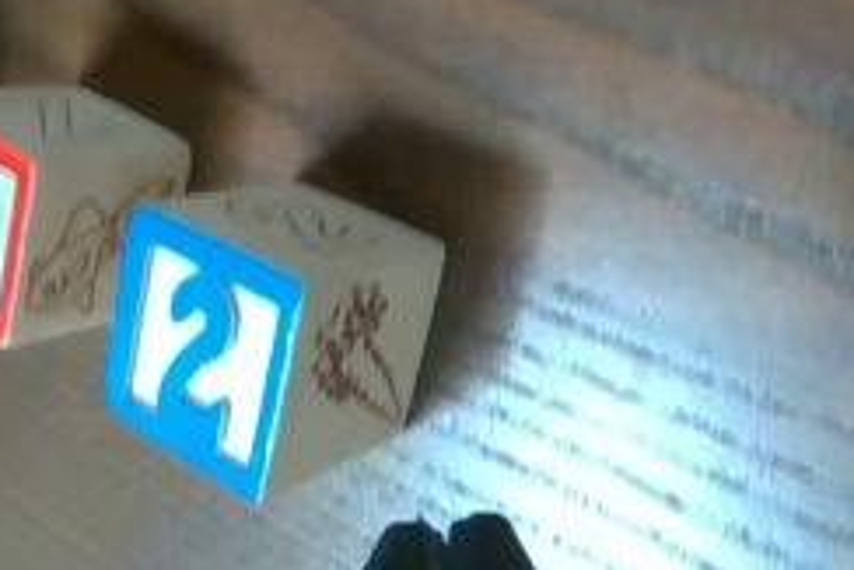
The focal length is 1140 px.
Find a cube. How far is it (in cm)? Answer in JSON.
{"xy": [274, 312], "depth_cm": 13.0}
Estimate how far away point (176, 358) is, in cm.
14.0
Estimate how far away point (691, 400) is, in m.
0.14
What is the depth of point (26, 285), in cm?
15.9
